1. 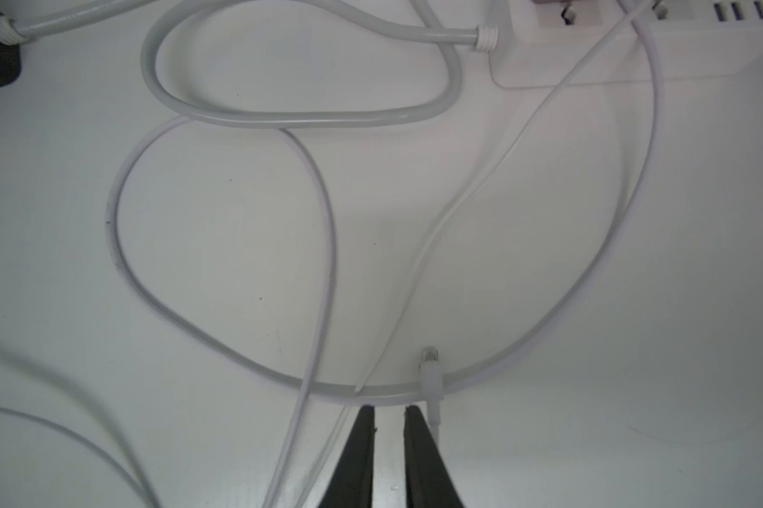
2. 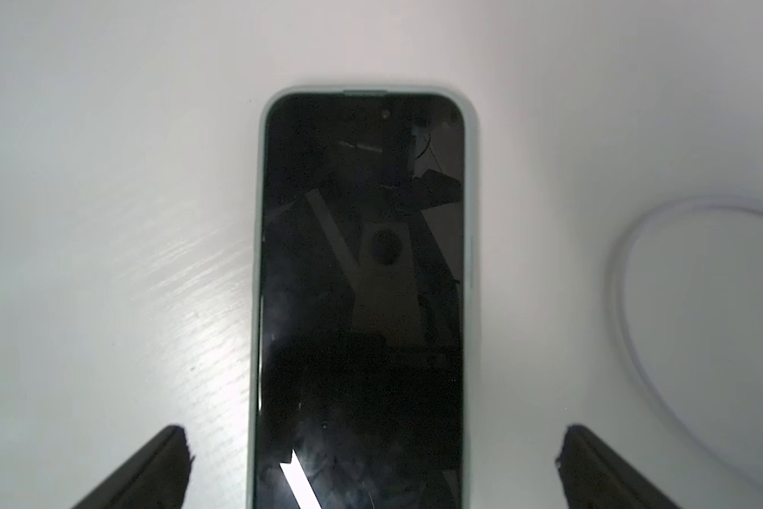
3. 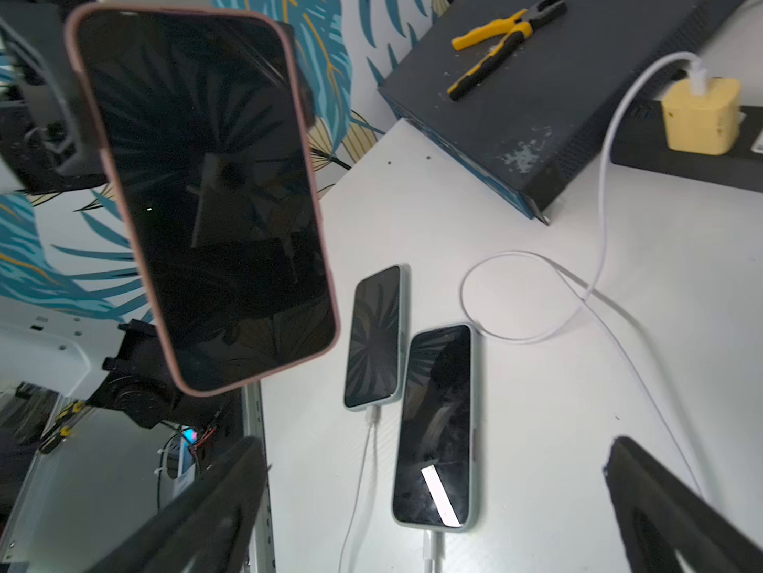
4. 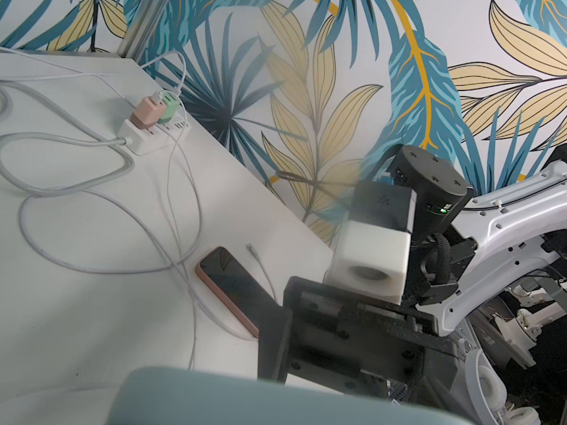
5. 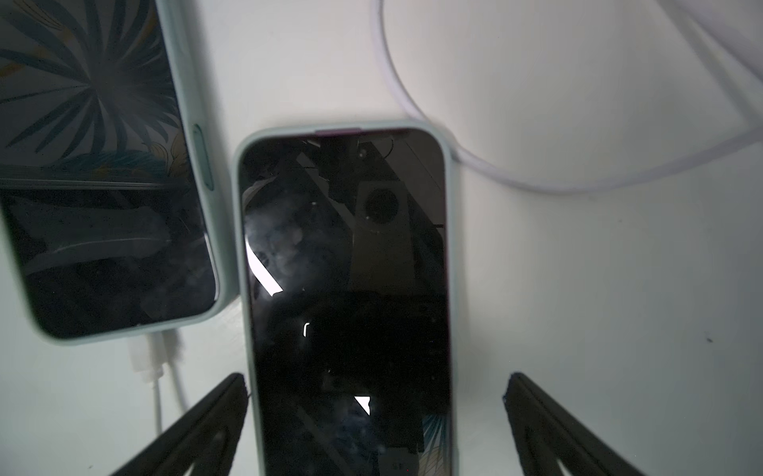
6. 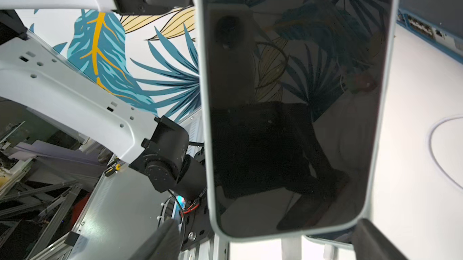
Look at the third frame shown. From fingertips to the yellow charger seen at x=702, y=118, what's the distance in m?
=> 0.282 metres in a straight line.
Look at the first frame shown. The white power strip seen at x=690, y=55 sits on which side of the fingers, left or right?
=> Right for the white power strip seen at x=690, y=55.
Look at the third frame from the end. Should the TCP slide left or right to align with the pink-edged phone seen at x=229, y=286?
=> Going by the photo, left.
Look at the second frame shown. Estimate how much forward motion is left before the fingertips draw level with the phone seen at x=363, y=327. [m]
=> 0.039 metres along the approach axis.
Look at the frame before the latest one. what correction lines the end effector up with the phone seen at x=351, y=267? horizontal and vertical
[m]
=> Translate 0.009 metres left and 0.036 metres up.
